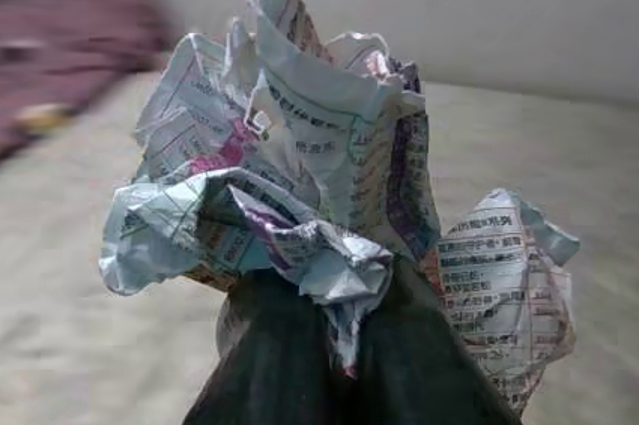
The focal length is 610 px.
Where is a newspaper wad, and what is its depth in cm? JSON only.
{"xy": [283, 140], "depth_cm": 8.9}
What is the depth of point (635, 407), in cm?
55.2
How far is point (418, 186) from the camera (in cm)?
10.1
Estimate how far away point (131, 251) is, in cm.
8.5
